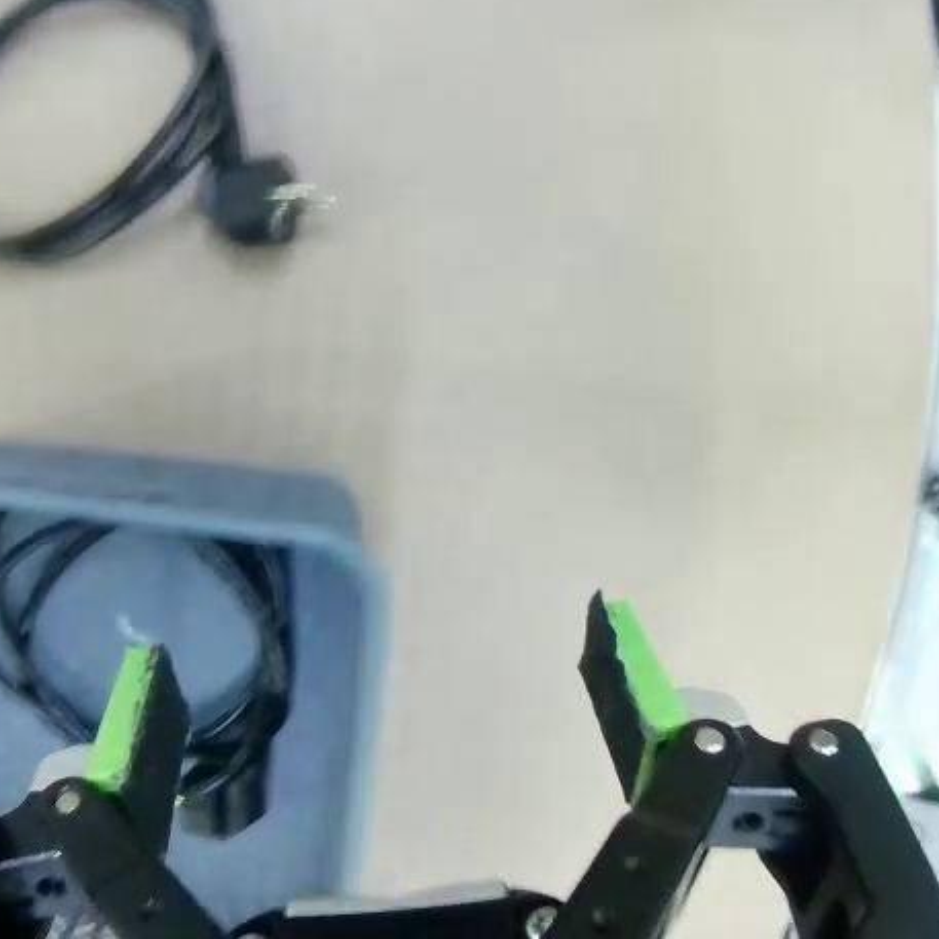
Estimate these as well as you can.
Do you know how wide the plug at (x=255, y=204) is (m)?
=> Best guess: 0.04 m.
